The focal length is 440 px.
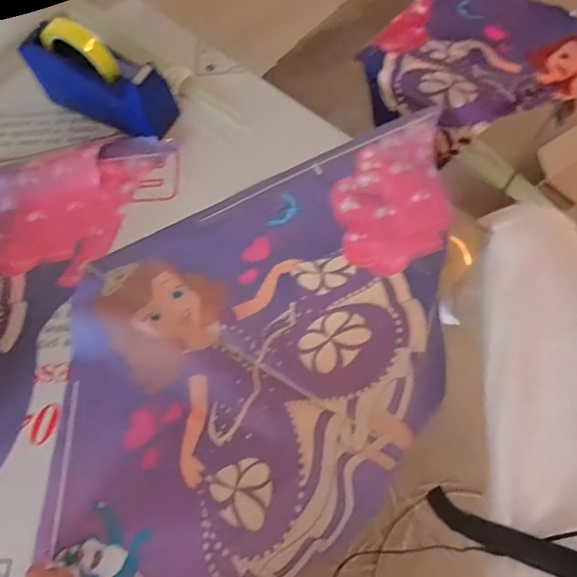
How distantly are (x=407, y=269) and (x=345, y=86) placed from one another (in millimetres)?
923

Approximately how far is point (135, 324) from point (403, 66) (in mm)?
589

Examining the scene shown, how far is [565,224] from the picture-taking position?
0.49 m

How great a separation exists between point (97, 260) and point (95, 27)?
0.49 m

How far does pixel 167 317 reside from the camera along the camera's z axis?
0.53 meters

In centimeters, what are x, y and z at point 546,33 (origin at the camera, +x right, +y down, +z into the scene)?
(45.4, -44.7, 77.6)

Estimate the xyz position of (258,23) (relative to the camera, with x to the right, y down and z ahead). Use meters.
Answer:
(-0.084, -0.741, 1.238)

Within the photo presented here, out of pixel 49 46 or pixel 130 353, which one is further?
pixel 49 46

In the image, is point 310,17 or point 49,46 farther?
point 310,17

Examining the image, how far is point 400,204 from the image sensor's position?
58.5 cm

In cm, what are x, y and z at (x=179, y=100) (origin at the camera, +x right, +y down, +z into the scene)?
(-16.4, -28.2, 66.4)

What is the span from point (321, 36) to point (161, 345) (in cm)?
115.1

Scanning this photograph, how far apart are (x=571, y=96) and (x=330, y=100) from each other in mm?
728

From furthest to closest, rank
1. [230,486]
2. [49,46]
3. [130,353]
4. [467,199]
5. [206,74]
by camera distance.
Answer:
[467,199], [206,74], [49,46], [130,353], [230,486]

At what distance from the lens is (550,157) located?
117.2 centimetres

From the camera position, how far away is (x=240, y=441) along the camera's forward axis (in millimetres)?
481

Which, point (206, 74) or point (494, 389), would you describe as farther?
point (206, 74)

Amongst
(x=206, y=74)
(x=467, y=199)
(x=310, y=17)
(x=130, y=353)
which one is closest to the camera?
(x=130, y=353)

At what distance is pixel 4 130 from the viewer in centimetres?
68.0

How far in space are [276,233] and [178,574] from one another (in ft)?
1.31

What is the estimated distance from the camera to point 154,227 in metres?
0.59

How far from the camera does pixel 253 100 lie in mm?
655

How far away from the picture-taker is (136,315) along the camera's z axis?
0.53 metres
